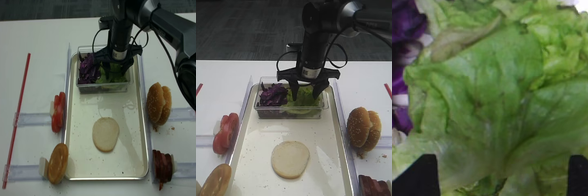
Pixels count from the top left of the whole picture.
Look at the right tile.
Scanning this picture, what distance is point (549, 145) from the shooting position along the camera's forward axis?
0.12 m

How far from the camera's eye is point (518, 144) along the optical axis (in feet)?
0.42

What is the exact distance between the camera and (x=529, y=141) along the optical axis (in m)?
0.13

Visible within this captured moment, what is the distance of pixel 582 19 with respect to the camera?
5.05 inches

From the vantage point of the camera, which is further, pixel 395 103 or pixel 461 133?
pixel 395 103

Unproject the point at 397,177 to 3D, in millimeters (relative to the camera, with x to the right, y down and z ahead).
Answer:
(-30, 26, 98)

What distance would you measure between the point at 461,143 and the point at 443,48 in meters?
0.04

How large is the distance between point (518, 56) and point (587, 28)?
0.04 m

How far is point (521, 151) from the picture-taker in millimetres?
128

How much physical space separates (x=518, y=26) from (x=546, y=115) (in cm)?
4.0

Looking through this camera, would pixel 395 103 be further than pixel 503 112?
Yes

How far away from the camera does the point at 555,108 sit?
4.98 inches

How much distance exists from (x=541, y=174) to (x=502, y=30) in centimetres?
7.0

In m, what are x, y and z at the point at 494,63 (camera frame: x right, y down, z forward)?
(0.002, -0.013, 0.112)

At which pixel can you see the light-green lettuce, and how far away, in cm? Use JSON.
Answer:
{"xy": [520, 99], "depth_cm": 12.3}

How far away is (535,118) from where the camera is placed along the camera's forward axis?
129mm

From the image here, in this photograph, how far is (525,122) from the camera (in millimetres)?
129
